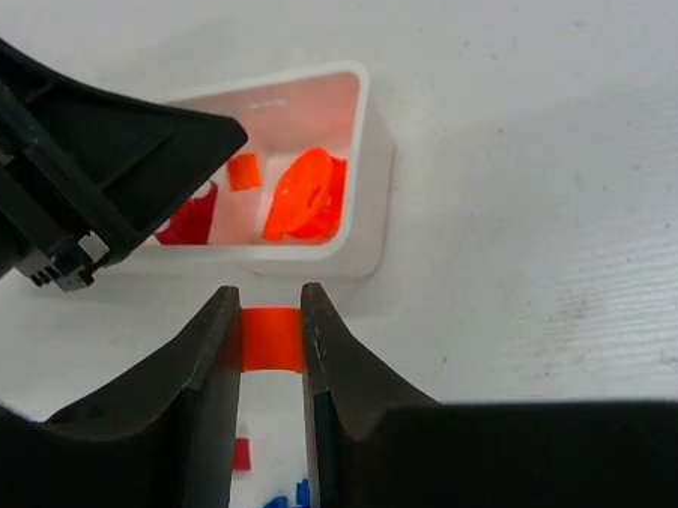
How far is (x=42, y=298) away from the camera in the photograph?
1.374ft

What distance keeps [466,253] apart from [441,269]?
0.047 ft

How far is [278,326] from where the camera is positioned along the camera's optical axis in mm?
137

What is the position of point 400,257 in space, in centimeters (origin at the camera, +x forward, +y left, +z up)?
(30.4, -3.1, -0.2)

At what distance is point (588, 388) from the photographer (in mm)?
251

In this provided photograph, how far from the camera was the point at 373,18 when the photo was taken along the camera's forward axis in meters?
0.358

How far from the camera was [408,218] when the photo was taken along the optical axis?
30.9 centimetres

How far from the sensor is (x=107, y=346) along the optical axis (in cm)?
37.6

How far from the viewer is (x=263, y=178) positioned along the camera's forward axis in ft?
1.151

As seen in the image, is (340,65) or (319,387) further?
(340,65)

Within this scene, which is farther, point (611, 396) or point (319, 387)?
point (611, 396)

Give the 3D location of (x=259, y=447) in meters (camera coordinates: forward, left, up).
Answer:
(0.308, 0.041, -0.099)

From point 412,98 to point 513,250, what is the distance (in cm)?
10.5

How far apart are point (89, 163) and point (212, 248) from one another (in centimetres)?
8.3

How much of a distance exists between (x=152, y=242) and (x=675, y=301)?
0.272m

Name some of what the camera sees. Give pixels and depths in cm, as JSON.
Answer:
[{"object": "white tray", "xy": [369, 209], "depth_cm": 27.9}]

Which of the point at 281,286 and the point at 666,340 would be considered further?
the point at 281,286

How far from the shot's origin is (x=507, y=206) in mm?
288
